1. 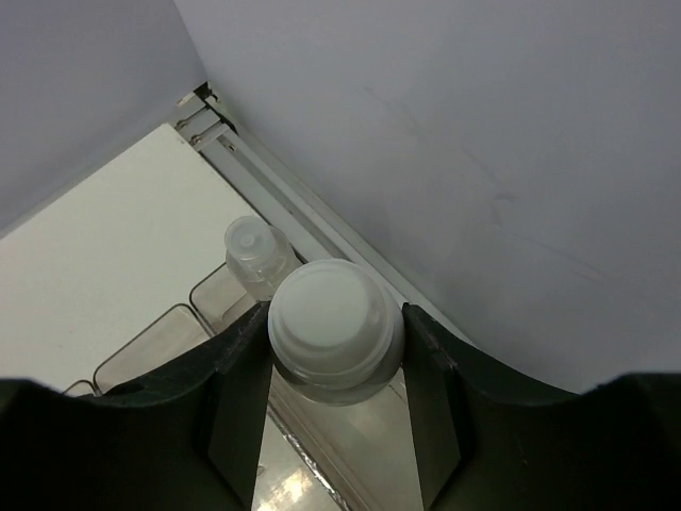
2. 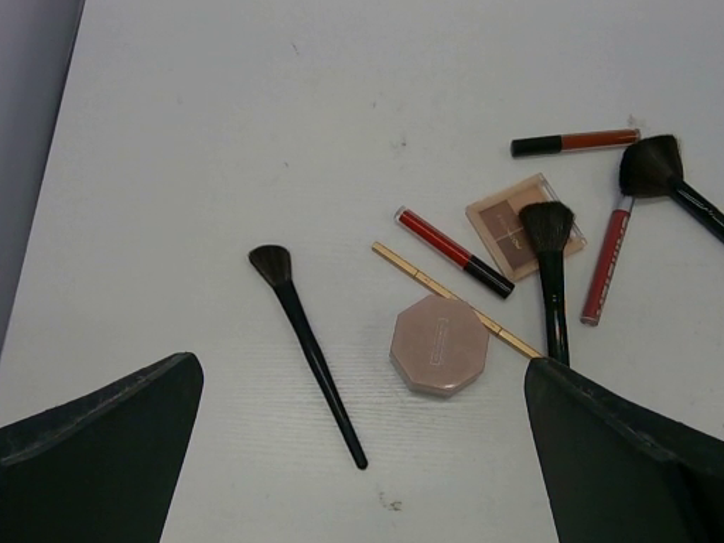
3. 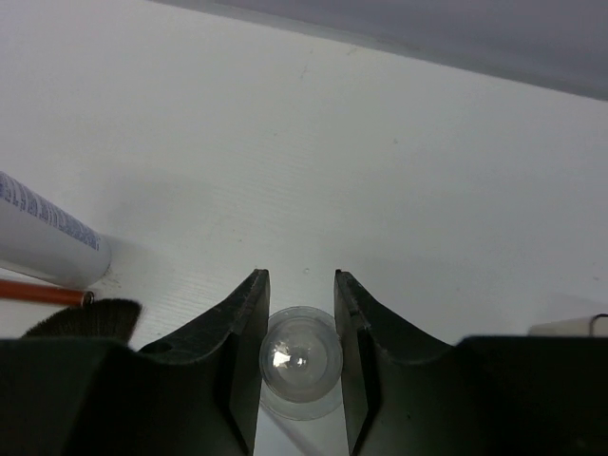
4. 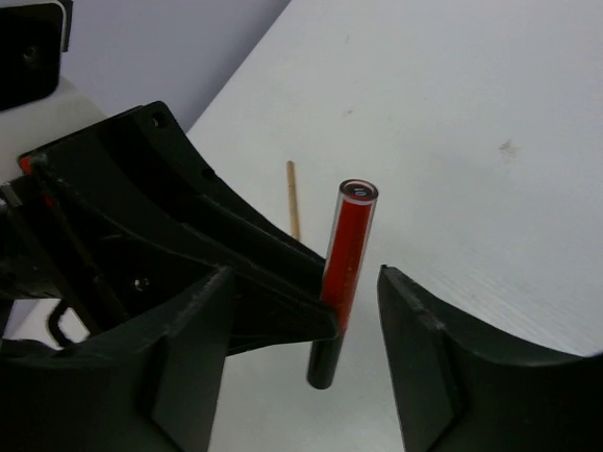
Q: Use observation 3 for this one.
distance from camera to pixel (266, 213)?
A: about 28.1cm
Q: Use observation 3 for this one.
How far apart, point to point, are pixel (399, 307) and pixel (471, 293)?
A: about 5.3cm
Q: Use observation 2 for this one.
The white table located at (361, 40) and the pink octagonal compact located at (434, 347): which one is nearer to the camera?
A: the pink octagonal compact
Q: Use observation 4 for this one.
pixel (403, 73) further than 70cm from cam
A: no
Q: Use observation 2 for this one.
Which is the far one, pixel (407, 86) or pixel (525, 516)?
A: pixel (407, 86)
